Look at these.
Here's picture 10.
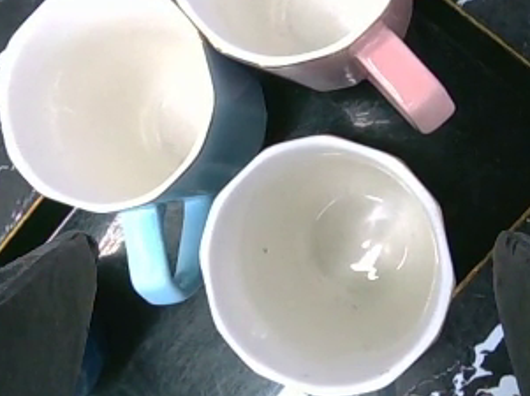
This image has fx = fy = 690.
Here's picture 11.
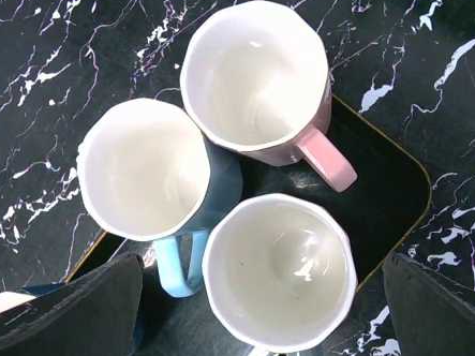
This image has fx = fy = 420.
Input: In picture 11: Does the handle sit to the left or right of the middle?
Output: right
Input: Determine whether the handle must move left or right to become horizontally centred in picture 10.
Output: left
